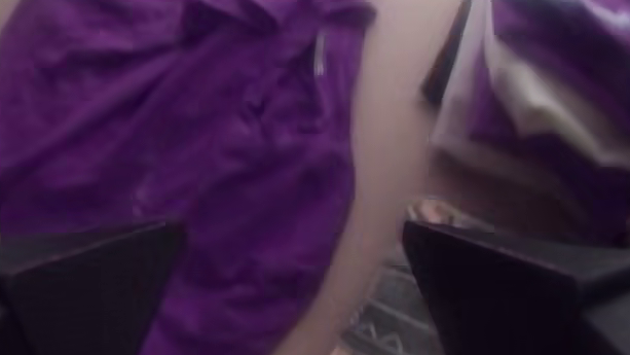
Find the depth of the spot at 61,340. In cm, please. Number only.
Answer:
4.7
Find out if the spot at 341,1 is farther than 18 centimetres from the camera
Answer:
Yes
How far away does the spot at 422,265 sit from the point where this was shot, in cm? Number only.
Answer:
9.6
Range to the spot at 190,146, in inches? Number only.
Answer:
11.0
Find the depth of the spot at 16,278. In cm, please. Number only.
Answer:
3.7
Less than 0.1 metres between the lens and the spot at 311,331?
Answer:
No
